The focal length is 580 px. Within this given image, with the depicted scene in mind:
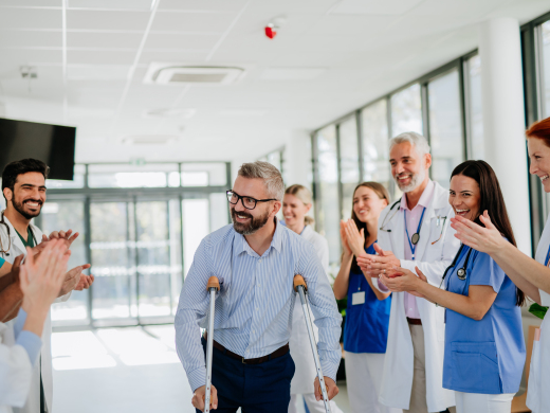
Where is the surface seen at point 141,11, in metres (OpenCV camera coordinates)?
(-1.11, -1.62, 4.79)

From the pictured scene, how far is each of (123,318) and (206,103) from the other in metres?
5.74

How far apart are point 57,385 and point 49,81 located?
359cm

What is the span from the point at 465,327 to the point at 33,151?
480 cm

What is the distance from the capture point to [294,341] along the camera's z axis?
13.7ft

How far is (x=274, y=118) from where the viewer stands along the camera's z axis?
32.5 feet

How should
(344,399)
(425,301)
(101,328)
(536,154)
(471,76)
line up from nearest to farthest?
(536,154), (425,301), (344,399), (471,76), (101,328)

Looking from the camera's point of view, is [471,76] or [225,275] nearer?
[225,275]

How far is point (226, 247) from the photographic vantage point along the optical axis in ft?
8.89

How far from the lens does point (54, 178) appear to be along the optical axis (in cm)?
602

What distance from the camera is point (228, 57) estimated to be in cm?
627

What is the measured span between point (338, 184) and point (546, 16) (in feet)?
17.6

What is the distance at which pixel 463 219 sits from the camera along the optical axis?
2288mm

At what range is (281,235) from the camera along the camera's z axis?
277 centimetres

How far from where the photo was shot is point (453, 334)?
266cm

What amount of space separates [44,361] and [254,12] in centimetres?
324

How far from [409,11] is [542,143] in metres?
3.14

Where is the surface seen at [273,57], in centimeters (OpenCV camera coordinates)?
(-2, -163, 636)

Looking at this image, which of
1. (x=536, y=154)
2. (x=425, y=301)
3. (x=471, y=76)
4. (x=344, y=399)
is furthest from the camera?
(x=471, y=76)

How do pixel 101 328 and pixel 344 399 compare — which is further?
pixel 101 328

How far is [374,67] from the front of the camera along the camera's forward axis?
6.98 metres

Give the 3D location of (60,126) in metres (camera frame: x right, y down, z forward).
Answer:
(-2.27, -0.85, 6.13)

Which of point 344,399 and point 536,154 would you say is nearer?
point 536,154
